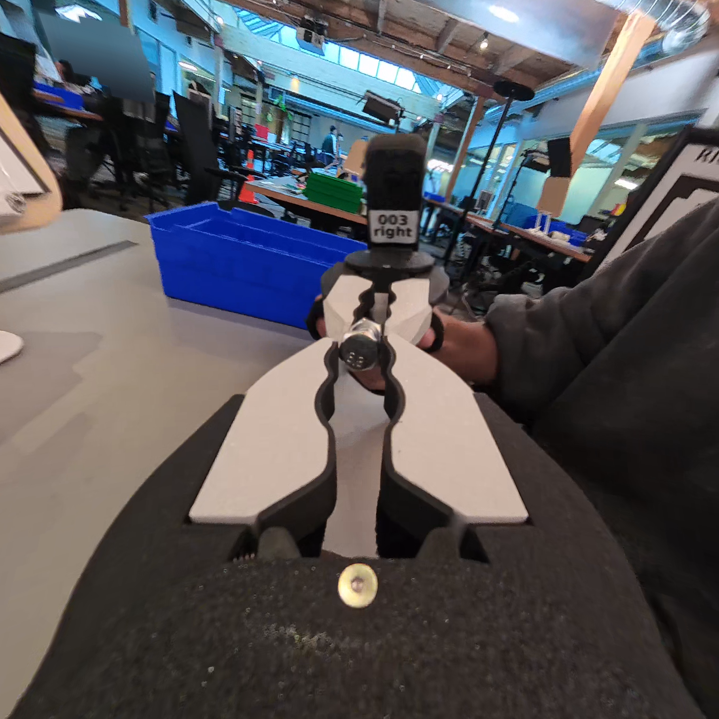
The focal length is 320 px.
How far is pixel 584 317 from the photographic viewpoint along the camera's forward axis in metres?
0.39

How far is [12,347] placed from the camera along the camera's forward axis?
0.29 m

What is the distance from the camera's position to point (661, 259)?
33.3cm

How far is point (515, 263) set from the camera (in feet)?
10.44

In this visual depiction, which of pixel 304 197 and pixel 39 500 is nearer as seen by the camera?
pixel 39 500

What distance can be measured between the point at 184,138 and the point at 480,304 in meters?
2.79

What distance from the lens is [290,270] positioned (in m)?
0.42

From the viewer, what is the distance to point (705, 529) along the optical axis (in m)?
0.24

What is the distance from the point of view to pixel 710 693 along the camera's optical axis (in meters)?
0.22

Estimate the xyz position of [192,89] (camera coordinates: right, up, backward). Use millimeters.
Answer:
(-1683, 2729, -3289)

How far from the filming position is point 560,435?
1.230 feet

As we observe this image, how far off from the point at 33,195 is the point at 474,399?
1.250ft

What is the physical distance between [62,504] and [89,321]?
0.787ft

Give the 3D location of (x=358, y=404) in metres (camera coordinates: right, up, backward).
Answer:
(0.000, -0.050, -0.356)

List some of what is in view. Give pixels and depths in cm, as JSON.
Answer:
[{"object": "hex bolt", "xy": [359, 352], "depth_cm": 13.4}]

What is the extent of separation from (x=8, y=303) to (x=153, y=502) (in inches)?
17.71

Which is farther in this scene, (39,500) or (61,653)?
(39,500)

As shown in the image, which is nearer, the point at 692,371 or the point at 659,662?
the point at 659,662
